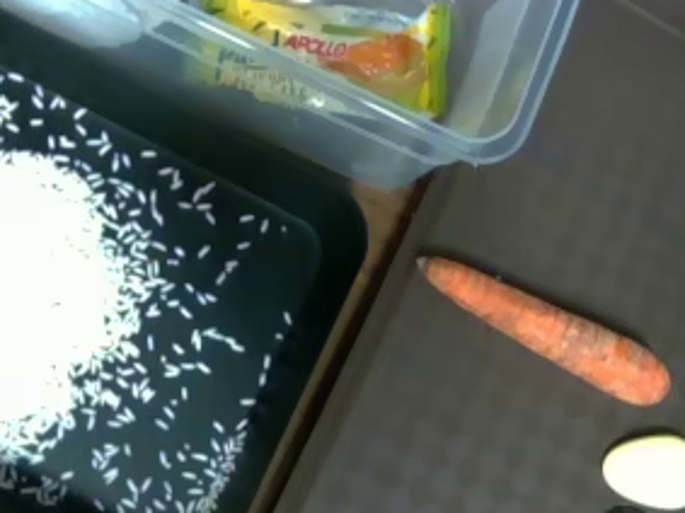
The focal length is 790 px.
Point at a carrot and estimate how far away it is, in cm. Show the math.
Location: (565, 337)
Opposite edges: (420, 267), (667, 390)
Size in the image = sqrt((667 - 420)^2 + (390 - 267)^2) = 276 px
True size ≈ 13.7 cm
Distance from the camera = focal length * true size / size in the image = 790 * 13.7 / 276 = 39.2 cm
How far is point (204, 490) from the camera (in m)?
0.35
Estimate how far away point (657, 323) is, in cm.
39.7
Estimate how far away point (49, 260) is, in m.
0.35
